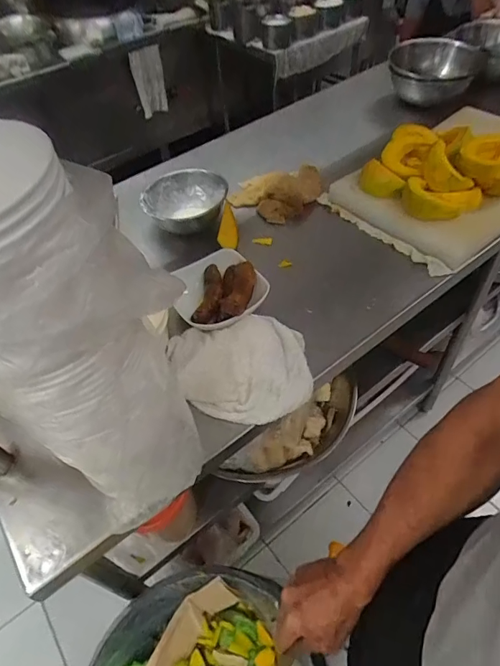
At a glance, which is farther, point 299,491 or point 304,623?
point 299,491

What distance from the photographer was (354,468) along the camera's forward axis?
1341 mm

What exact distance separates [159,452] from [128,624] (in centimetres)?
46.3

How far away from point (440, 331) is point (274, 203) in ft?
1.719

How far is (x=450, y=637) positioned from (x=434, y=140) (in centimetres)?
82.6

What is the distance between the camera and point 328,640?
485mm

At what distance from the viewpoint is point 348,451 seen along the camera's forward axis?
131.8 cm

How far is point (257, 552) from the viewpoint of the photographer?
1.220 metres

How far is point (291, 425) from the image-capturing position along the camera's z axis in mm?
848

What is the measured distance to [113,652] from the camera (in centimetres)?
70.7

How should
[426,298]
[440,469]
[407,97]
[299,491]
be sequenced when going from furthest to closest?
[299,491] > [407,97] > [426,298] > [440,469]

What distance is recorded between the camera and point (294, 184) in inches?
33.67

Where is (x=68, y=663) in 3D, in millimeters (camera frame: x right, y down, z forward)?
(-488, 890, 1165)

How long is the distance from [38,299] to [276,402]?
385mm

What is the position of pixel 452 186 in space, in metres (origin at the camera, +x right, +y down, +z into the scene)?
(0.364, -0.262, 0.777)

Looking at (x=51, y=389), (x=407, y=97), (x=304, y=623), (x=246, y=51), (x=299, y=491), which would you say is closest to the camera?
(x=51, y=389)

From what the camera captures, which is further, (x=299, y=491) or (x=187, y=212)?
(x=299, y=491)

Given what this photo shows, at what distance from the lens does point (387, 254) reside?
77.2cm

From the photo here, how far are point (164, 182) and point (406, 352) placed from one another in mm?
653

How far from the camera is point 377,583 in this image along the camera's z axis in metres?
0.478

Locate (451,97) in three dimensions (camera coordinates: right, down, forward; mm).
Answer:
(494, -578, 1061)

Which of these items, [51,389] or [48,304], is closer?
[48,304]

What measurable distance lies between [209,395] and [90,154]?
60.25 inches
